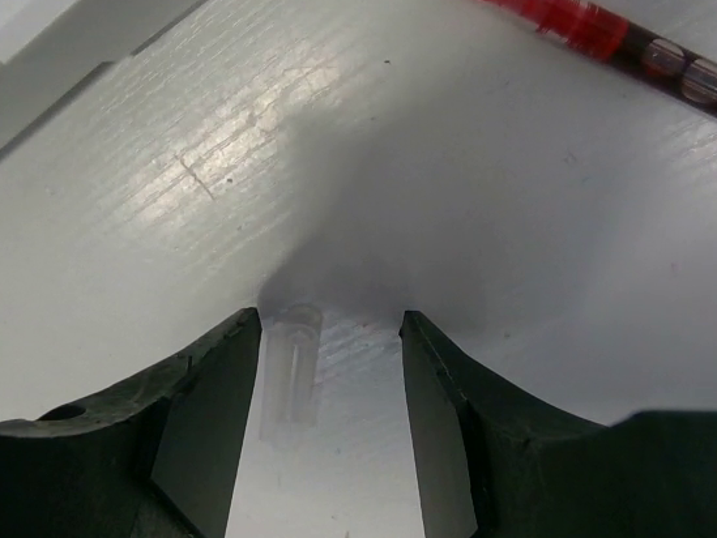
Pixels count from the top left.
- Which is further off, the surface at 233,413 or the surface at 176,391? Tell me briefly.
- The surface at 233,413 is more distant.
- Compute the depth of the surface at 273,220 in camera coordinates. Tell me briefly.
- It's roughly 14cm from the lens.
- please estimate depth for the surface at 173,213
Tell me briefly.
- I'd say 14cm.
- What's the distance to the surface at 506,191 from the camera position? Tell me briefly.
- It's roughly 13cm from the lens.
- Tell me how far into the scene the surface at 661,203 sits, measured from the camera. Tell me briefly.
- Roughly 13cm from the viewpoint.
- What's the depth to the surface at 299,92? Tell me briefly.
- I'd estimate 13cm.
